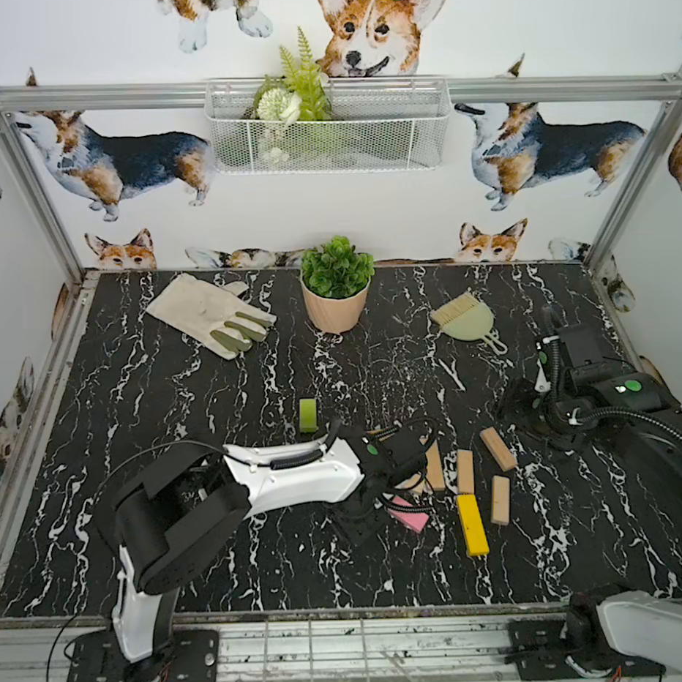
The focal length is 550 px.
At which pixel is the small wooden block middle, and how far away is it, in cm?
(465, 459), 93.5 cm
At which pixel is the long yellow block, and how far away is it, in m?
(475, 538), 0.852 m
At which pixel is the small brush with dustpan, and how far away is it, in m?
(466, 317), 1.142 m
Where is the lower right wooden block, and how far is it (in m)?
(502, 485), 0.908 m
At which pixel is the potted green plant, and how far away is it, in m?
(335, 278), 1.036 m
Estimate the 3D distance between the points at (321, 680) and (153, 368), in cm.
61.0
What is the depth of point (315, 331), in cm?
112.6
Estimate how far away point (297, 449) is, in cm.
57.6
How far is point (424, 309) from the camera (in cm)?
117.0
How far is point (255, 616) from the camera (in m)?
0.80
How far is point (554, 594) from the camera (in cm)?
80.7
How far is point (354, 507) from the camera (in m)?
0.74
